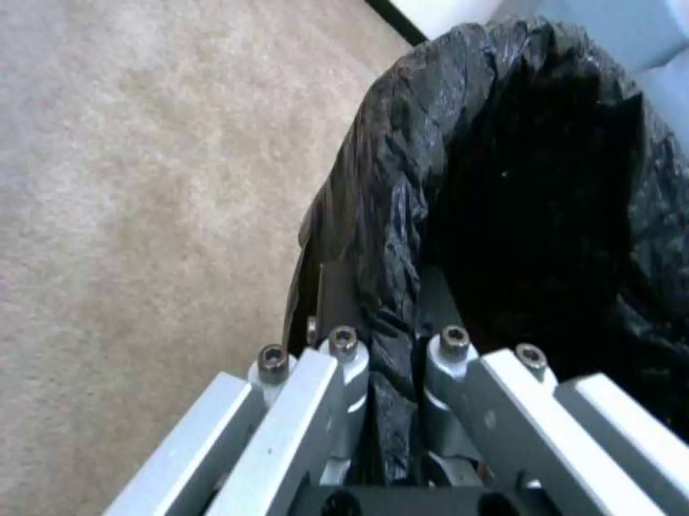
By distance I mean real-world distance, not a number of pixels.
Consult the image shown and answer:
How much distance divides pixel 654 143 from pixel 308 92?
636 millimetres

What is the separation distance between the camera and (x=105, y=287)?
1.124ft

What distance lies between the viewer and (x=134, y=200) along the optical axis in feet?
1.31

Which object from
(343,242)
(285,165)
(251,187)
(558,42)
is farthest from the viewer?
(285,165)

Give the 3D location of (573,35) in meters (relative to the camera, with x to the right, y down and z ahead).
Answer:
(0.098, -0.072, 0.150)

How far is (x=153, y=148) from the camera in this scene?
1.455ft

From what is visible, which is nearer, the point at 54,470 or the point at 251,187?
the point at 54,470

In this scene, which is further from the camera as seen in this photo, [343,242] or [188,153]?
[188,153]

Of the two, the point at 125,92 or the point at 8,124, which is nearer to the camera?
the point at 8,124

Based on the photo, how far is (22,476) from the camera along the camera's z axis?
10.09 inches

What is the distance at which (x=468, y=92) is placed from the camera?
130 mm

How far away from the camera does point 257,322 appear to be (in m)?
0.43

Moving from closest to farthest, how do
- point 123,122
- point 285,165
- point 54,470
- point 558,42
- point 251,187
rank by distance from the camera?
point 558,42 → point 54,470 → point 123,122 → point 251,187 → point 285,165

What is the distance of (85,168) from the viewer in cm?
38.0

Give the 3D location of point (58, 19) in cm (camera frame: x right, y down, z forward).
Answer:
(-36.3, -22.5, 43.8)

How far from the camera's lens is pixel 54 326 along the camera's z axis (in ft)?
1.00

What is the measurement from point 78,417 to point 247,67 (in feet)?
1.65

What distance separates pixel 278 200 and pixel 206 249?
144mm

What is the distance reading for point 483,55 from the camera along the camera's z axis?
13.6cm

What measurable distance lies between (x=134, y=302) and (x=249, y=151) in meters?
0.26

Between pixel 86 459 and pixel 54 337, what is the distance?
8.5cm

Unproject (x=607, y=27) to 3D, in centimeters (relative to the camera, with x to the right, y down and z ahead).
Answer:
(84.1, -55.5, 112.4)

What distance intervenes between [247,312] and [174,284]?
85 mm
